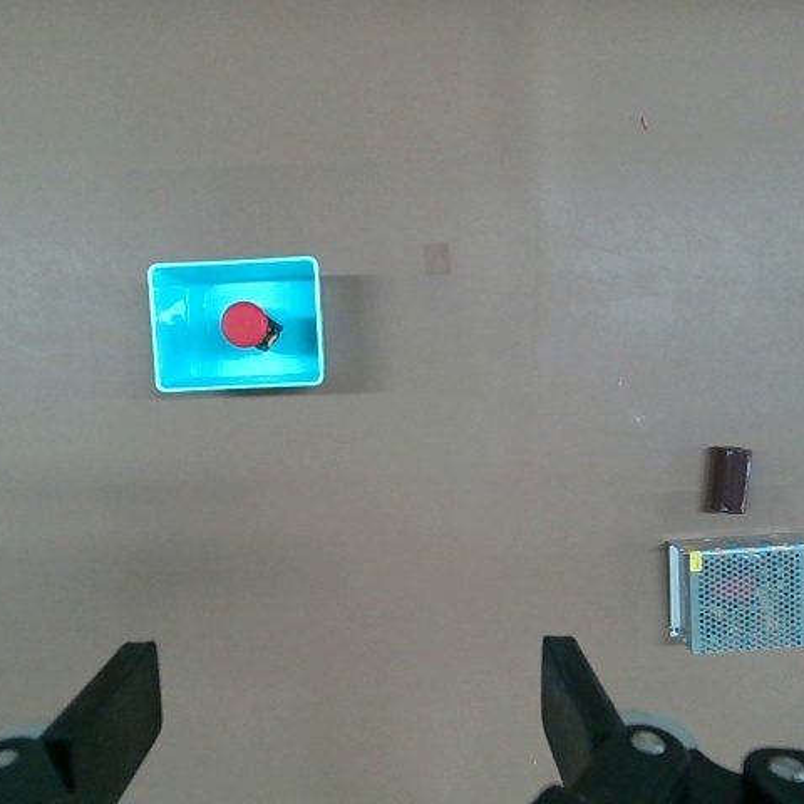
To blur out the blue bin at pixel (191, 293) for privacy, which half of the image should I blur, right or left?
A) left
B) right
A) left

Mirror this picture across its horizontal midline: is the blue bin at pixel (191, 293) now right or left of centre?
A) right
B) left
B) left

